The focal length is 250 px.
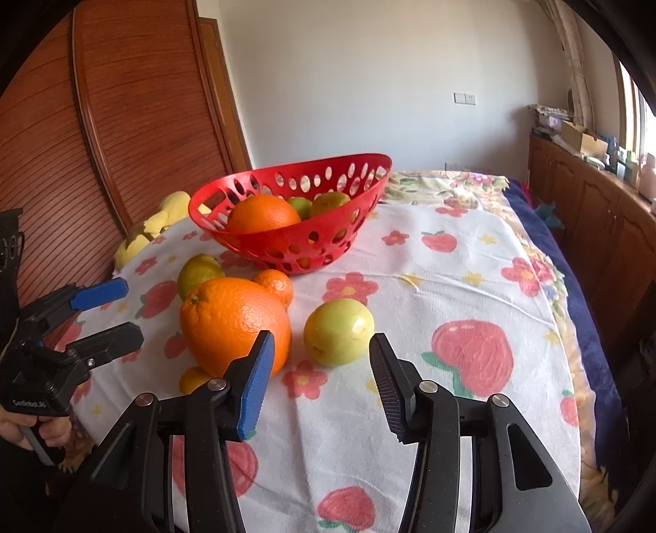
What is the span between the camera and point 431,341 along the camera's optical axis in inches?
7.60

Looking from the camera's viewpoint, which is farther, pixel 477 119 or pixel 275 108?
pixel 275 108

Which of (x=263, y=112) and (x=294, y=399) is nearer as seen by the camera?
(x=294, y=399)

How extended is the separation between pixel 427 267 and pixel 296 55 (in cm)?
217.0

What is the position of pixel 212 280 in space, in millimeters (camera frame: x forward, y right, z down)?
(163, -75, 6)

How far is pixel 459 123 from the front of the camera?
1498 millimetres

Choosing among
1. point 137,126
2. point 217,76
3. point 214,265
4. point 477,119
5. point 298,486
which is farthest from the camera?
point 217,76

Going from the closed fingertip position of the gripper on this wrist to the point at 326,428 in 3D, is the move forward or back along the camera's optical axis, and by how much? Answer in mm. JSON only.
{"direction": "forward", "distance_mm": 22}

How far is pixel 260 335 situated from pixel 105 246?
97.7 cm

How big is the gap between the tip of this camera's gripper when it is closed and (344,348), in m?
0.040

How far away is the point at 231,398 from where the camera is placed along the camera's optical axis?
0.071 m

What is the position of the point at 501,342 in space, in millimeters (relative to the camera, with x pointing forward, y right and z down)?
(172, 156, 62)

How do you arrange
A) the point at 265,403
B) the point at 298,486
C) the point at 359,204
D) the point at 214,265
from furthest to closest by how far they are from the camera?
the point at 214,265 > the point at 359,204 > the point at 265,403 > the point at 298,486

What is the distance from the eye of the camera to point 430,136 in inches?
65.57

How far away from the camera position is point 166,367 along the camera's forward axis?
20.9 centimetres

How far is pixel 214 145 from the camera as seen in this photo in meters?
1.139

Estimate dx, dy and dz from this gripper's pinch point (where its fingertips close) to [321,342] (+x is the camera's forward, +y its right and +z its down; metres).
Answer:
(0.038, -0.001, 0.012)

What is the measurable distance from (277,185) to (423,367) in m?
0.334

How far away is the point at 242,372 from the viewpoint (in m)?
0.084

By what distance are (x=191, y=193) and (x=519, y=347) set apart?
126.9 cm

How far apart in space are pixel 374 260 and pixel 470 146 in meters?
1.983

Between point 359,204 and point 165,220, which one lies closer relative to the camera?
point 359,204

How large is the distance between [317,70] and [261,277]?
209.9 centimetres

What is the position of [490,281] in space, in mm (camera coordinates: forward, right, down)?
(230, 184, 11)

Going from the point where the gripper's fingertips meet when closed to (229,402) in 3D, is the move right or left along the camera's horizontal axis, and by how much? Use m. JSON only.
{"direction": "left", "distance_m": 0.030}

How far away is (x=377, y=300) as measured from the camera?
242mm

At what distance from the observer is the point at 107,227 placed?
2.244 feet
